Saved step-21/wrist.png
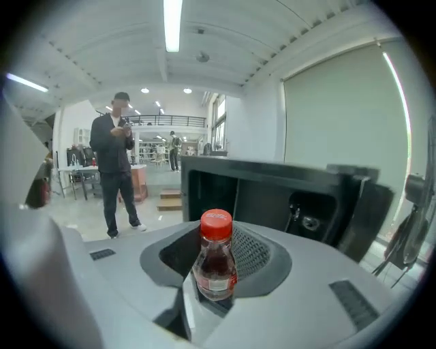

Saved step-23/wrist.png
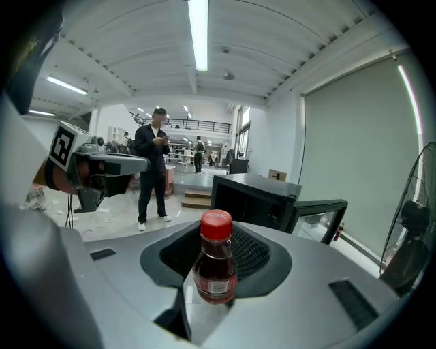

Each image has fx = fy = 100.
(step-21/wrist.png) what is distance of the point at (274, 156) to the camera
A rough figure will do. 1662 mm
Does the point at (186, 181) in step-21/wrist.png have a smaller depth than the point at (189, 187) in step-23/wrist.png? Yes
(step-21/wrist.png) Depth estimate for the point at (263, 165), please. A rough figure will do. 158 mm
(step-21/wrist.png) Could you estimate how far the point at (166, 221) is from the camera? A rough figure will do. 1447 mm
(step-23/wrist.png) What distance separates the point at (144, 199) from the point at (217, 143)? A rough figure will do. 4677 mm
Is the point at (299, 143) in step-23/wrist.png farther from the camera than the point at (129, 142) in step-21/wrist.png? Yes
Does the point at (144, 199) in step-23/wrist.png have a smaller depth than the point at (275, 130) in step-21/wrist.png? Yes
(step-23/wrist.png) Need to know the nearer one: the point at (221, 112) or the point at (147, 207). The point at (147, 207)
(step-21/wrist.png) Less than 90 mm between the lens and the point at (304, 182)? No
